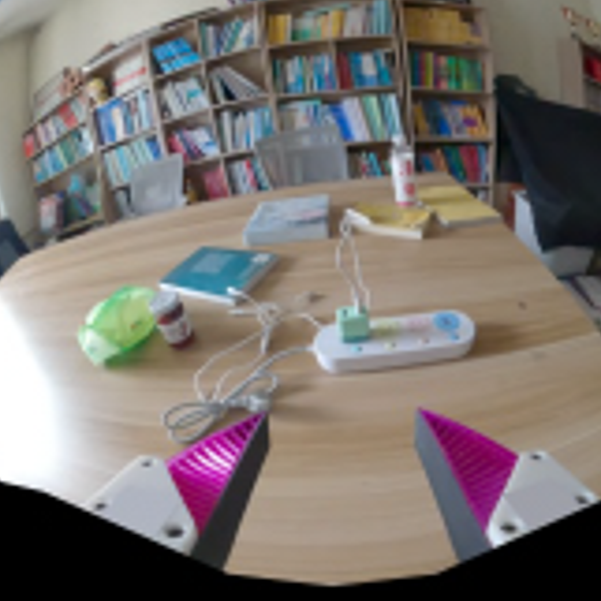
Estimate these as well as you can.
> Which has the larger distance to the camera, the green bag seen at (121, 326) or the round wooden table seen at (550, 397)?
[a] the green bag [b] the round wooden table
a
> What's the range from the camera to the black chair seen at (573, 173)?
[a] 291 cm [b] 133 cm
b
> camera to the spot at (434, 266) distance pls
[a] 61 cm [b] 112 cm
a
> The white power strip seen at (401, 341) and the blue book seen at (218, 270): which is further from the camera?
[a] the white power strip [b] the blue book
b
